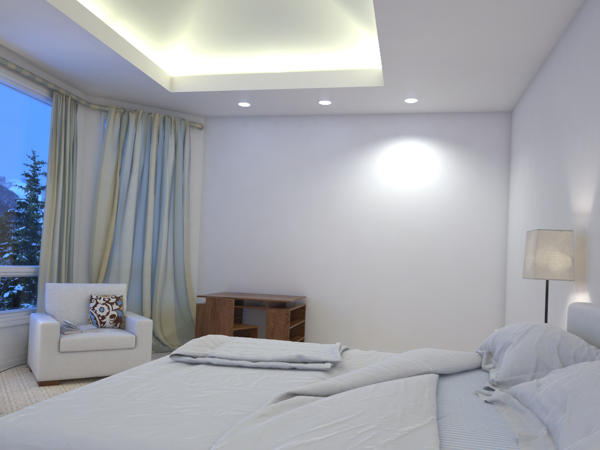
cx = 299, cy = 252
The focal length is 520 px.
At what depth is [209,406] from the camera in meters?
1.50

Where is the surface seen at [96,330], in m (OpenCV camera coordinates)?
(-1.54, 0.58, 3.92)

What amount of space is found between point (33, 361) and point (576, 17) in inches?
169

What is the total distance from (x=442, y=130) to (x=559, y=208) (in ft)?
6.92

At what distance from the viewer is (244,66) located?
4821mm

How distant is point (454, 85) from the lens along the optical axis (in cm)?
440

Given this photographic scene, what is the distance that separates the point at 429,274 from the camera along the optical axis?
203 inches

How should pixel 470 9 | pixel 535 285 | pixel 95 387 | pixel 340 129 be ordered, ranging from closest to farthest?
pixel 95 387
pixel 470 9
pixel 535 285
pixel 340 129

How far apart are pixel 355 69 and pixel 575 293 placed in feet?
9.10

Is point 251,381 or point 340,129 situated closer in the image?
point 251,381

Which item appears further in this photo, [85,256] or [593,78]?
[85,256]

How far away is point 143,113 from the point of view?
526 cm

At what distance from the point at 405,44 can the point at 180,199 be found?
9.30ft

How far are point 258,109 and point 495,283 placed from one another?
9.65ft

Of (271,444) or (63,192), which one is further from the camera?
(63,192)

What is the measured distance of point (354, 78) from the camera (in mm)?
4533

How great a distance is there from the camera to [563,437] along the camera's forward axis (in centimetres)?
122

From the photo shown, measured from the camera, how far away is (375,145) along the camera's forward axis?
17.4 ft

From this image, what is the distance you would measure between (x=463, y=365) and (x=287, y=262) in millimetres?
3367

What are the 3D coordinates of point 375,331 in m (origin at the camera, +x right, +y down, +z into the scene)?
(0.76, 0.80, 5.26)

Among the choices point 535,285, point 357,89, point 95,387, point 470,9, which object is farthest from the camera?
point 357,89

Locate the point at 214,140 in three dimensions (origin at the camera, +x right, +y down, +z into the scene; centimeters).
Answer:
(-93, -122, 567)

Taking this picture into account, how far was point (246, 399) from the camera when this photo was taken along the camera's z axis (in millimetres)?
1579
